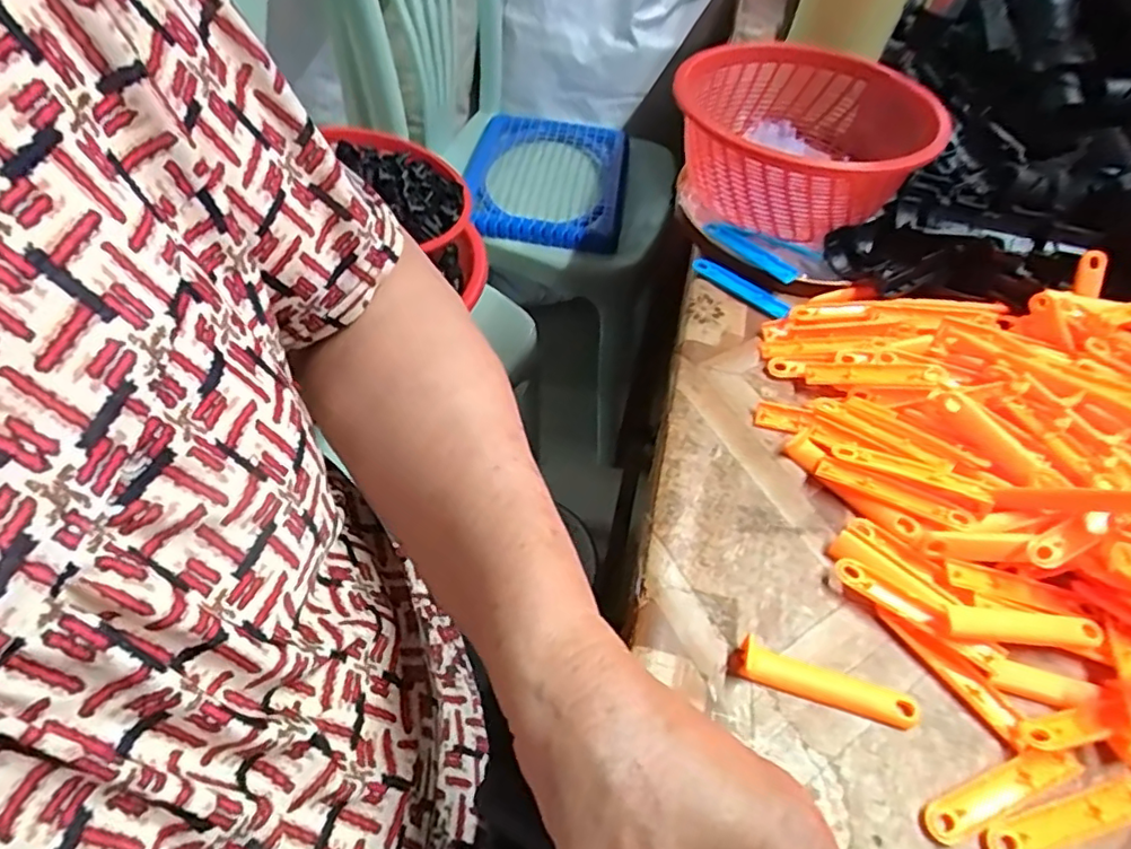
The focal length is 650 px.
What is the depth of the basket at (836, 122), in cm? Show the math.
Opposite edges: (684, 134), (952, 134)
Actual size ≈ 19.6 cm
Size in the image = 952 − 684 = 268 px
Depth = focal length × actual size / size in the image = 650 × 19.6 / 268 = 47.5 cm
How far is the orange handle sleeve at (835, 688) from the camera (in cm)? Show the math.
Opposite edges: (732, 651), (917, 722)
Actual size ≈ 8.4 cm
Size in the image = √((917 − 732)² + (722 − 651)²) = 198 px
Depth = focal length × actual size / size in the image = 650 × 8.4 / 198 = 27.6 cm
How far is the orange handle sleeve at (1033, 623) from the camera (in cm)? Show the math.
Opposite edges: (945, 622), (1103, 634)
Actual size ≈ 7.0 cm
Size in the image = √((1103 − 945)² + (634 − 622)²) = 158 px
Depth = focal length × actual size / size in the image = 650 × 7.0 / 158 = 28.8 cm
